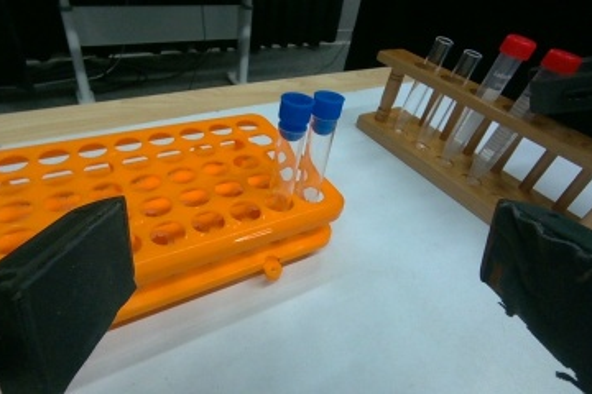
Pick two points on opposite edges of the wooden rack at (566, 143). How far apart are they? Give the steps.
Real span ≈ 8.4 cm
Opposite edges: (465, 206), (508, 114)
Apparent span = √((508 − 465)² + (206 − 114)²) = 102 px
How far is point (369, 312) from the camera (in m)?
0.221
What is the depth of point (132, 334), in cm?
19.2
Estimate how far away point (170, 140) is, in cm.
27.1
